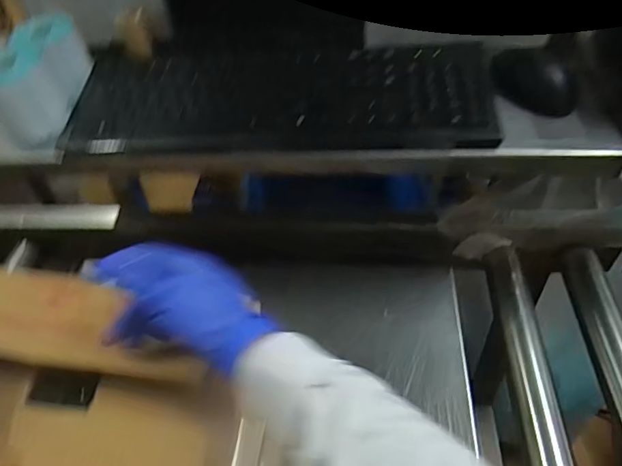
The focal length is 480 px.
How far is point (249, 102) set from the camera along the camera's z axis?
49.8 cm

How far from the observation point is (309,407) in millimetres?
289

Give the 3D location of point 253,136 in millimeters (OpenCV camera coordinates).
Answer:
(-58, -97, 482)

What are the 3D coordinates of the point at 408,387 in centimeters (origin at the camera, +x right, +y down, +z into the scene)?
(10.6, 17.0, 52.3)

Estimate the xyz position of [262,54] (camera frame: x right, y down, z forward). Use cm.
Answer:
(-5.3, -19.7, 52.9)

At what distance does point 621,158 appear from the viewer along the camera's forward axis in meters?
0.44

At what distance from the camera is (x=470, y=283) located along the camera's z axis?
2.627 feet

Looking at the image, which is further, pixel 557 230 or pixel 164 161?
pixel 557 230

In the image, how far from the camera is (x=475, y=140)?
0.45 m

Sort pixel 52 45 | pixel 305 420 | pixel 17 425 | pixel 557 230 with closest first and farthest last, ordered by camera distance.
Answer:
pixel 305 420 < pixel 17 425 < pixel 52 45 < pixel 557 230

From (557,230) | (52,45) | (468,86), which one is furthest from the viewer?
(557,230)

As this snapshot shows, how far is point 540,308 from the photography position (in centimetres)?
102.2

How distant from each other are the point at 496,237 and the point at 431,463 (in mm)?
438

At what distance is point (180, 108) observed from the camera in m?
0.50

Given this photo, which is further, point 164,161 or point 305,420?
point 164,161

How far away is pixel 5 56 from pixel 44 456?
0.40 metres

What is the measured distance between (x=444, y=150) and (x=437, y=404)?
0.27 meters

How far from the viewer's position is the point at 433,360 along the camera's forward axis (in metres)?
0.54

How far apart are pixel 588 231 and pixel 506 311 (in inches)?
6.01

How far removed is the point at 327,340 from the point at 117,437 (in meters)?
0.26

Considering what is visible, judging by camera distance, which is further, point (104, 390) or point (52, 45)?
point (52, 45)

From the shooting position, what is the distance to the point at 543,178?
2.192 ft

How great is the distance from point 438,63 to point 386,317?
29.7cm
